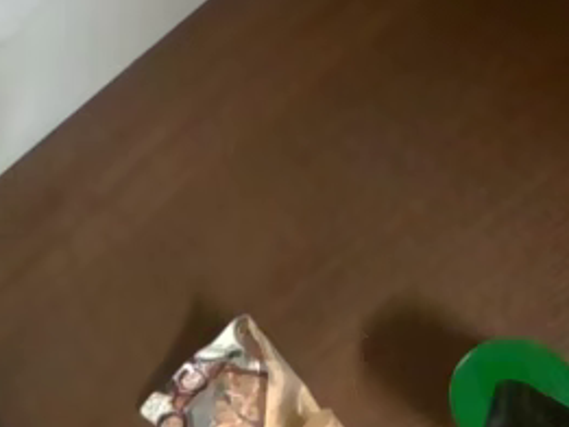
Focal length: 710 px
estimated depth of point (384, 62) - 0.604 m.
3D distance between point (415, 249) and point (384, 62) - 0.161 m.
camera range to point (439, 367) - 0.516 m.
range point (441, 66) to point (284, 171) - 0.146 m.
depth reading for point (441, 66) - 0.589 m.
